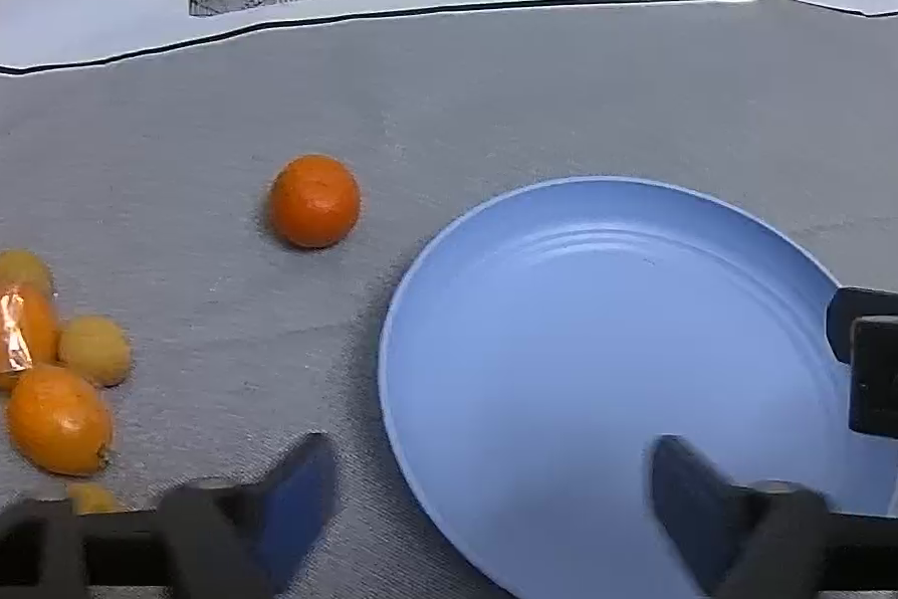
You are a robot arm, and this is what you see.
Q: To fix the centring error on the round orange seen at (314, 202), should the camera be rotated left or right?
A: left
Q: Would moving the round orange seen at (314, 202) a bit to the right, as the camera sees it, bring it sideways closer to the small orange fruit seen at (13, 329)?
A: no
